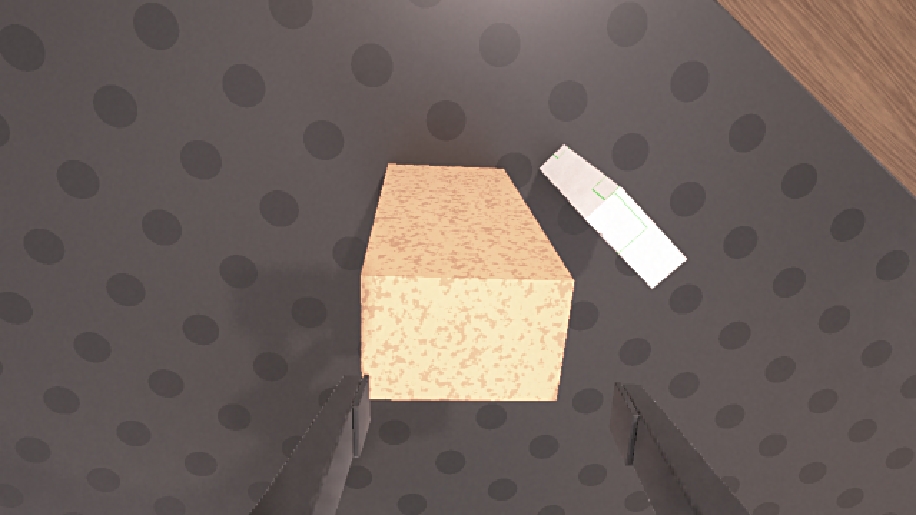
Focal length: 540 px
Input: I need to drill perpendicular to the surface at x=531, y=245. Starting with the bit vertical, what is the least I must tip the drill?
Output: 90°
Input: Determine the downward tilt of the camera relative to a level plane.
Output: 67°
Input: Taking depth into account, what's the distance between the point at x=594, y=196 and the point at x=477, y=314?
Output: 9 cm
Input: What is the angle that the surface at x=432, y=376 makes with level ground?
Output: 0°
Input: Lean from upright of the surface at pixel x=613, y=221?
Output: 90°
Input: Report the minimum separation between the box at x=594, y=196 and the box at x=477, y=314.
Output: 2 cm
